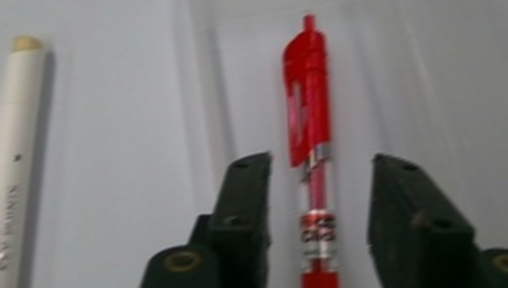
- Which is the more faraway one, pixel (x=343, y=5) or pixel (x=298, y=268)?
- Pixel (x=343, y=5).
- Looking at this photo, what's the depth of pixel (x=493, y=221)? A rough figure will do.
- 15 cm.
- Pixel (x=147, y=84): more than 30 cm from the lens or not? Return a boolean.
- False
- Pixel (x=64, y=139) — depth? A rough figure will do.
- 17 cm.
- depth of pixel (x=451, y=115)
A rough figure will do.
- 16 cm.
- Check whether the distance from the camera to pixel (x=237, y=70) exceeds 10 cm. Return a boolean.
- True
